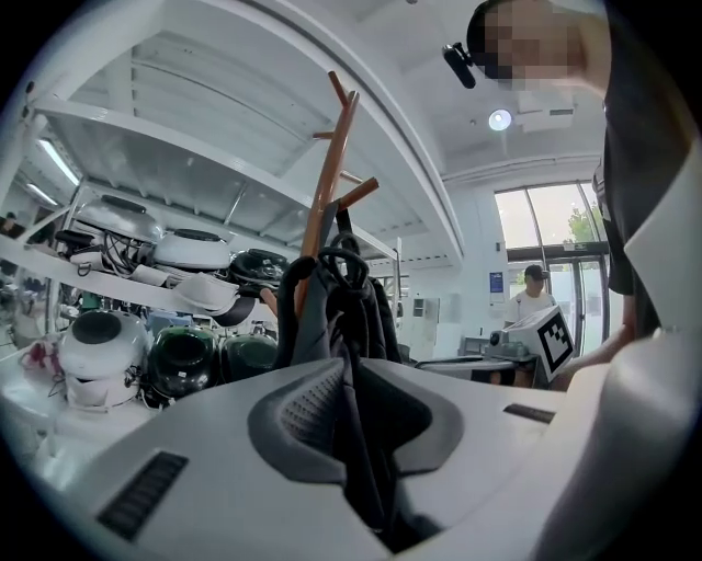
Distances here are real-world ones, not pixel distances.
Find the distance between the spot at <453, 228> and the spot at <451, 191>. Roughly is fine. Spell it out.
two hundred twelve centimetres
Under 500 centimetres from the camera, the spot at <453, 228>? Return a boolean.
true
Between the spot at <496, 320> and the spot at <369, 170>, how far is it? Roughly is fine. Spell it out.
three hundred ninety-one centimetres
